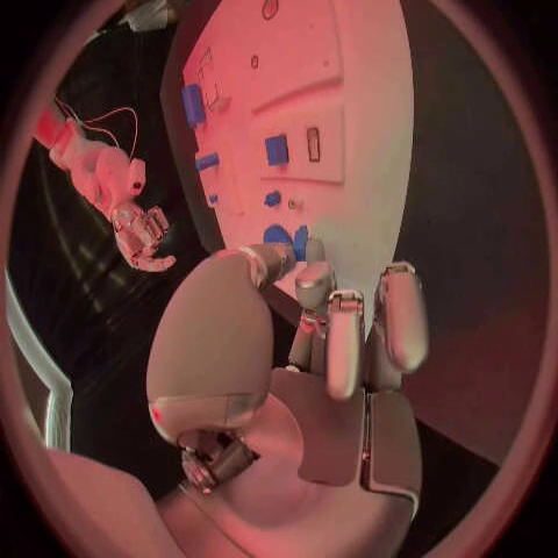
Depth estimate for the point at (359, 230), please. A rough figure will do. 0.13 metres
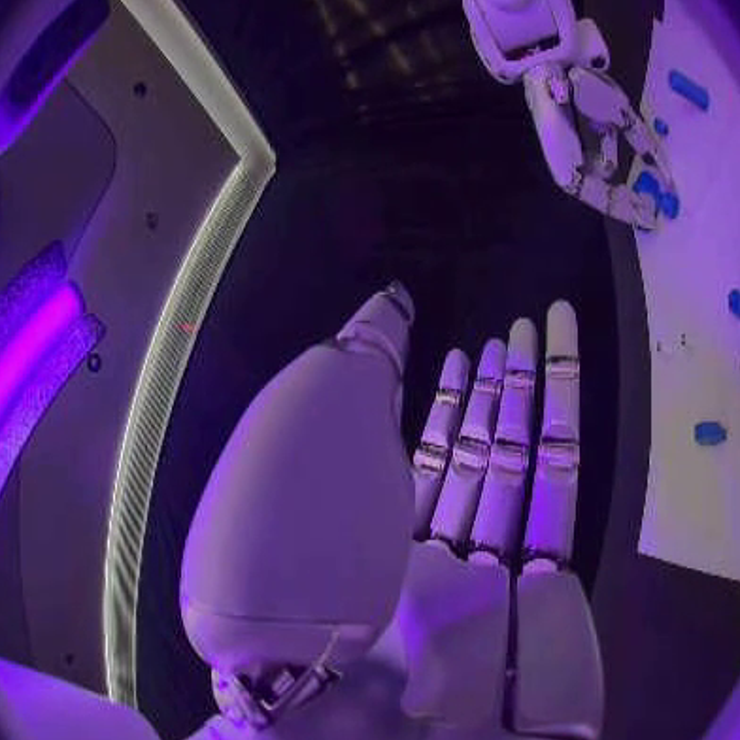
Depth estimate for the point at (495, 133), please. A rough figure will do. 0.89 metres
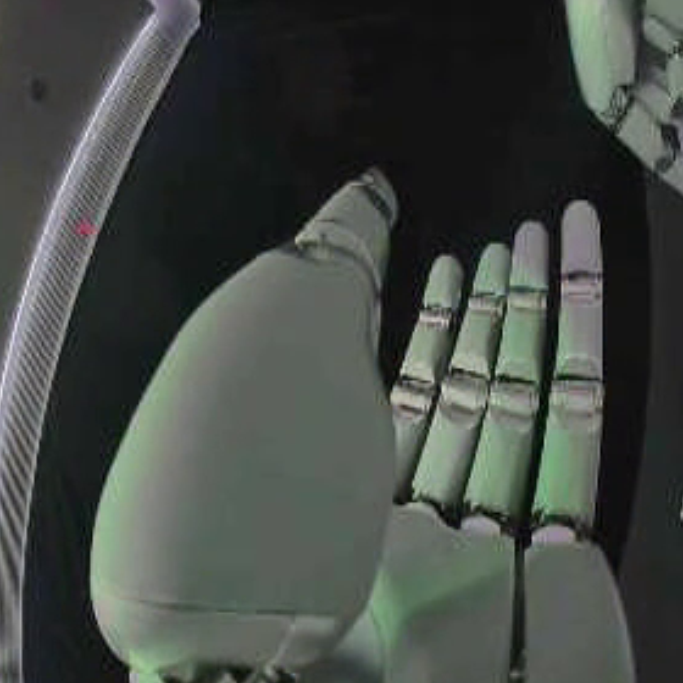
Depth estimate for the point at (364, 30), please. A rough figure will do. 0.86 metres
